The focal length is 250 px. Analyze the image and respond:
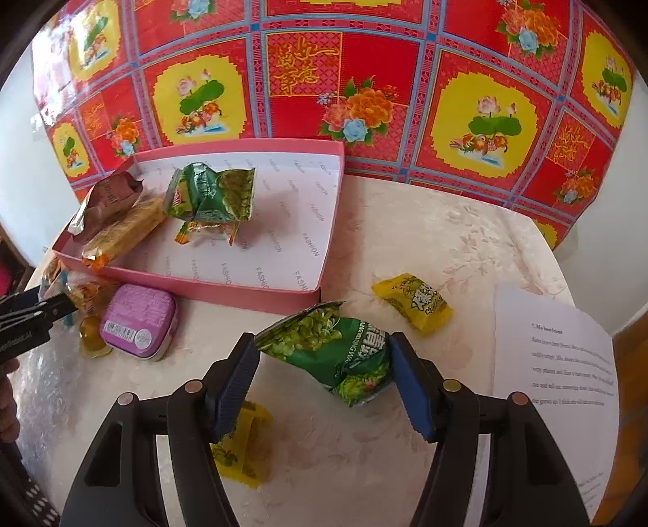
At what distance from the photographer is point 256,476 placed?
85 mm

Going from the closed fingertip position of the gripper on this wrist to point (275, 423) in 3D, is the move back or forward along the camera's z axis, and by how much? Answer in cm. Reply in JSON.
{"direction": "back", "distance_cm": 2.1}

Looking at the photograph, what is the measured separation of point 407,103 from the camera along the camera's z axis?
17.9 centimetres

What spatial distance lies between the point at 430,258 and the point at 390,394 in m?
0.10

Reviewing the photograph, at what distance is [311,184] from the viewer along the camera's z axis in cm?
22.3

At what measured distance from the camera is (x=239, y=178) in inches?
6.02

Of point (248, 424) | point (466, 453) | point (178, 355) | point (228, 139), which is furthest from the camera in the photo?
point (228, 139)

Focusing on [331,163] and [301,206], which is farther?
[331,163]

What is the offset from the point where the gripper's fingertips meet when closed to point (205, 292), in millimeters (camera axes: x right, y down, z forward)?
(-71, -24, 5)

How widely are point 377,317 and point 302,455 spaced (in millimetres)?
91

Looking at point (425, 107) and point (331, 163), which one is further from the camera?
point (331, 163)

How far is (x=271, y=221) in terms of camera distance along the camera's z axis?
192mm

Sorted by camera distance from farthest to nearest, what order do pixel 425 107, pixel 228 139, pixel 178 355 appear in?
pixel 228 139 → pixel 425 107 → pixel 178 355

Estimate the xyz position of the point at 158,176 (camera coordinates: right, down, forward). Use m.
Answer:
(-0.205, -0.117, 0.242)

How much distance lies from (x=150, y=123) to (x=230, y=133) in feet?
0.37

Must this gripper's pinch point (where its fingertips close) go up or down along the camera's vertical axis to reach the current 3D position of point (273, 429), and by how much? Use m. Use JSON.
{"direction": "down", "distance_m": 0.044}

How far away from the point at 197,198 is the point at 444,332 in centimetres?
17.8

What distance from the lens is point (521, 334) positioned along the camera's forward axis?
12.9 cm

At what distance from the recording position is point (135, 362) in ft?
0.39

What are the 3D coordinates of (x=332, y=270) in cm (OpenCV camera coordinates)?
(0.5, -0.1, 16.9)

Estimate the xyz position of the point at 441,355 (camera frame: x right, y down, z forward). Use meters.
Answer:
(0.070, 0.050, 0.132)

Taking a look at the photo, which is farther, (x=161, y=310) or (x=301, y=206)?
(x=301, y=206)

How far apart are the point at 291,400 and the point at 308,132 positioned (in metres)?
0.23

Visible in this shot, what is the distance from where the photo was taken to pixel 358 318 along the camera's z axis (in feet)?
0.48

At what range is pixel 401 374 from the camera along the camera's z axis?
91 mm

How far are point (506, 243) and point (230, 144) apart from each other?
0.975 ft

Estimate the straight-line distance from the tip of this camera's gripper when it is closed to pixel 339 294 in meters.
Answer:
0.04
